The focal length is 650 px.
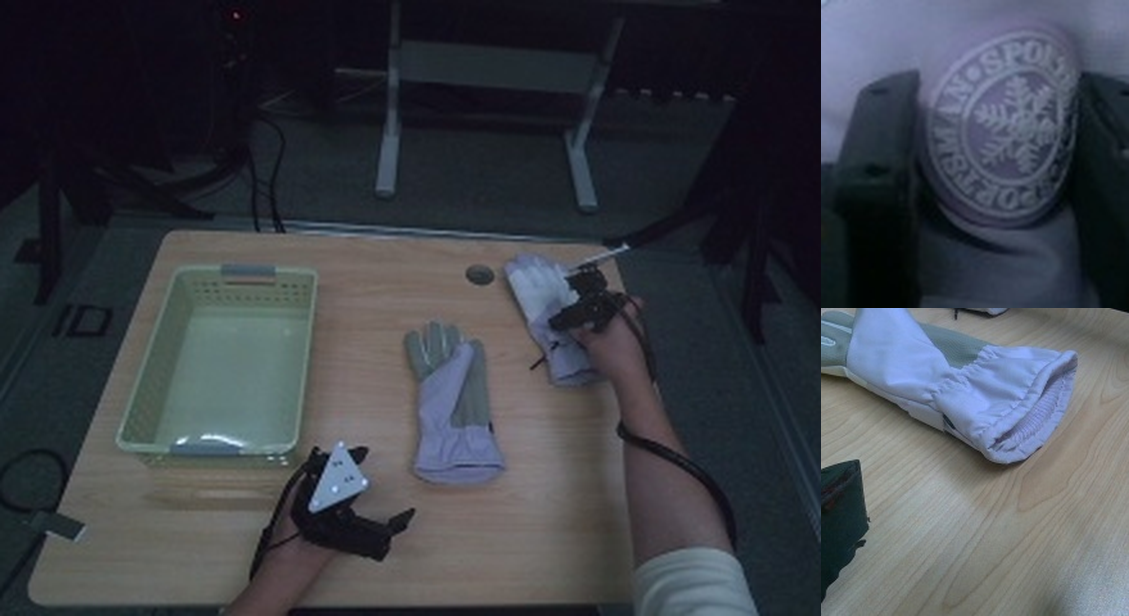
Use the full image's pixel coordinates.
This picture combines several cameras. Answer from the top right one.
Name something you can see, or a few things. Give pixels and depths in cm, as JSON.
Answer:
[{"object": "round white badge", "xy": [1004, 120], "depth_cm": 9.3}]

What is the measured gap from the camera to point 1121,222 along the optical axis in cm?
8.0

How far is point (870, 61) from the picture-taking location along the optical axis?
96 millimetres

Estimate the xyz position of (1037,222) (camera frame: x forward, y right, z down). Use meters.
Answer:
(0.095, 0.009, 0.010)

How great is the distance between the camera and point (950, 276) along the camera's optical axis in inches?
3.68

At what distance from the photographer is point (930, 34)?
0.314 feet

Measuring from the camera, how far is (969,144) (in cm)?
9.2

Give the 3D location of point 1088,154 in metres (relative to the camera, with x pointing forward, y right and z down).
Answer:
(0.090, 0.015, 0.000)

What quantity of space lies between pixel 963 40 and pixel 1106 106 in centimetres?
2.2

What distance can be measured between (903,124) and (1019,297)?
30mm

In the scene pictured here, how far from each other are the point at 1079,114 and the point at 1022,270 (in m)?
0.023

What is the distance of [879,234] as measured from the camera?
0.075 metres

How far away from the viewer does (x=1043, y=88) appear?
0.093 m

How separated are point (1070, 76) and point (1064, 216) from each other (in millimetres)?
20

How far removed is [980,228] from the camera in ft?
0.306
